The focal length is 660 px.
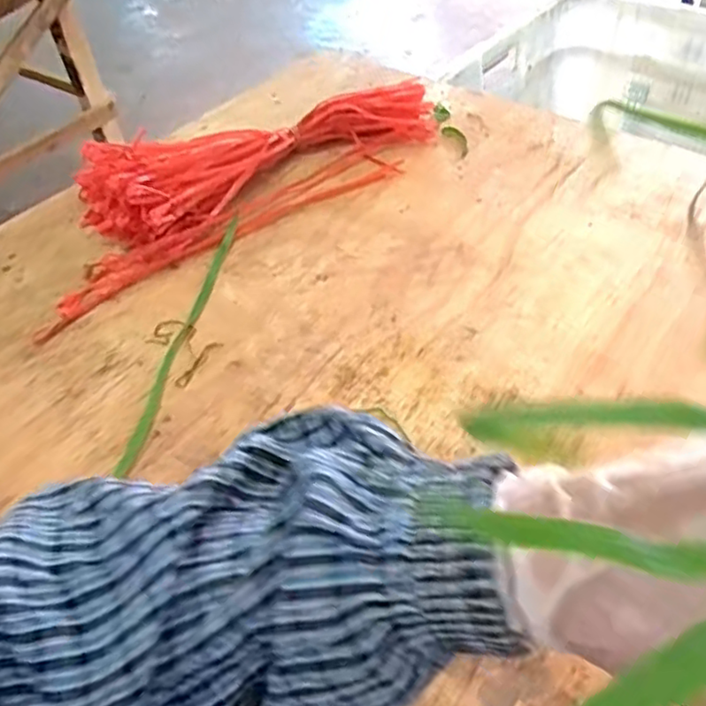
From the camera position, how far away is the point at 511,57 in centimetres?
99.6

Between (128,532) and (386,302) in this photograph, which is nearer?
(128,532)

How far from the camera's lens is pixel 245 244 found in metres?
0.557

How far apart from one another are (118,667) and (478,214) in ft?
1.534

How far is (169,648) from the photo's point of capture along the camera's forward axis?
0.619 feet

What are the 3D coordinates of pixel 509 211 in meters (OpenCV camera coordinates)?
(0.134, -0.121, 0.563)

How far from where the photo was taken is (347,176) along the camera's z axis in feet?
2.024

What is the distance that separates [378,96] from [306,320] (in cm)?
29.8

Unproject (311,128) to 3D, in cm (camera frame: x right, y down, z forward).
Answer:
(-4.0, -21.7, 63.6)

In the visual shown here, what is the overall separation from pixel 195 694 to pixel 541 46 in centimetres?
109.7

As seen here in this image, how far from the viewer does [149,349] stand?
1.592 ft

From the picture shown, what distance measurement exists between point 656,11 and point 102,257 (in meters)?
0.911

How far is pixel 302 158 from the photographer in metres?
0.624

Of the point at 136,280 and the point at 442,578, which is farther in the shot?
the point at 136,280

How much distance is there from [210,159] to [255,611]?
0.477m

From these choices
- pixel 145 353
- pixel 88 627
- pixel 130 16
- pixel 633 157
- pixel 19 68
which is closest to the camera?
pixel 88 627

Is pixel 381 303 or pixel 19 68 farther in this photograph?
pixel 19 68

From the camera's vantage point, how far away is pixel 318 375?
455mm

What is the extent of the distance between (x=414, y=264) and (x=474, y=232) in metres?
0.065

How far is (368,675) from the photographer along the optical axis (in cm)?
16.8

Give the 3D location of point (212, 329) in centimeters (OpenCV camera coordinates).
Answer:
(-10.5, -1.8, 49.5)

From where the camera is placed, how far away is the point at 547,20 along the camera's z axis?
1030mm

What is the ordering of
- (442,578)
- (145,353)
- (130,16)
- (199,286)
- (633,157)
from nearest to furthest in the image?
(442,578), (145,353), (199,286), (633,157), (130,16)
